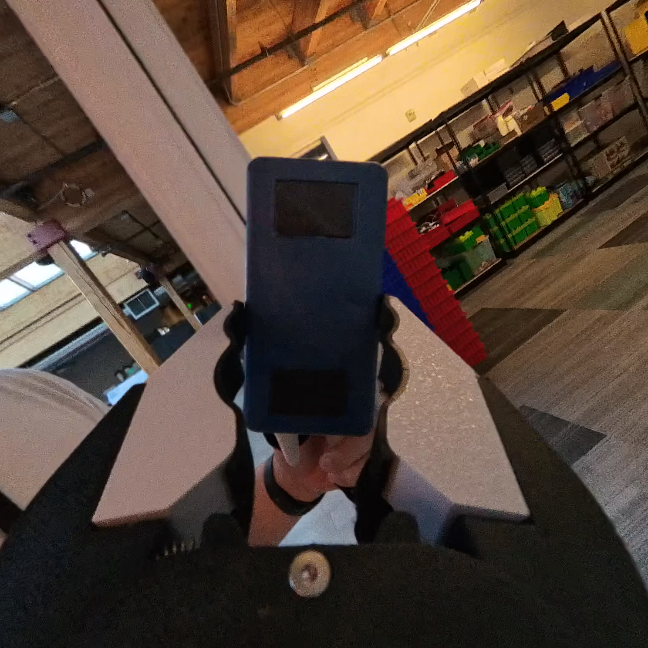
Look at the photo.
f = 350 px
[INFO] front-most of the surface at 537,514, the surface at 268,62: The surface at 537,514
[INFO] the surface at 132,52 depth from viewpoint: 0.43 meters
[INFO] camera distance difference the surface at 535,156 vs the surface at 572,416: 2.51 meters
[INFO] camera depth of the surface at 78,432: 0.35 meters
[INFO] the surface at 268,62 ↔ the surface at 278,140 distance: 0.83 meters
